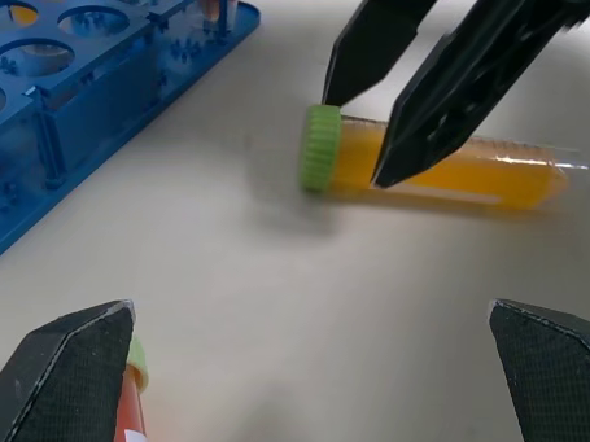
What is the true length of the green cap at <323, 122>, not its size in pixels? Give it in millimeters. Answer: approximately 33 mm
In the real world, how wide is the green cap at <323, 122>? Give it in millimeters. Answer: approximately 14 mm
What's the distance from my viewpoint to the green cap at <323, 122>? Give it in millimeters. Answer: approximately 194 mm
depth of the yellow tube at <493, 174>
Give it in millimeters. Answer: approximately 202 mm
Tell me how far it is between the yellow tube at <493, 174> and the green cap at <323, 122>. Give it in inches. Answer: approximately 2.8 in
